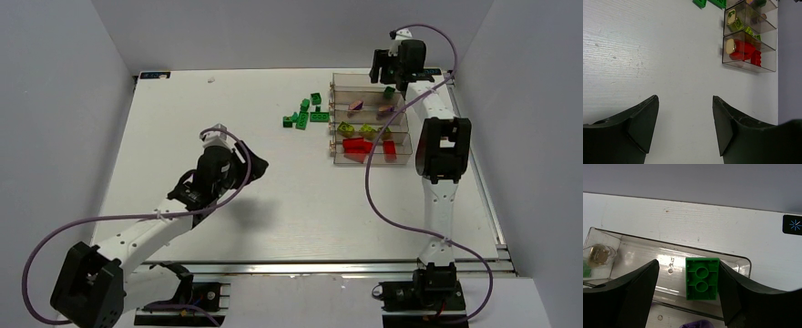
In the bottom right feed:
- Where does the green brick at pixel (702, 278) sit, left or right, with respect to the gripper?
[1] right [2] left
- 1
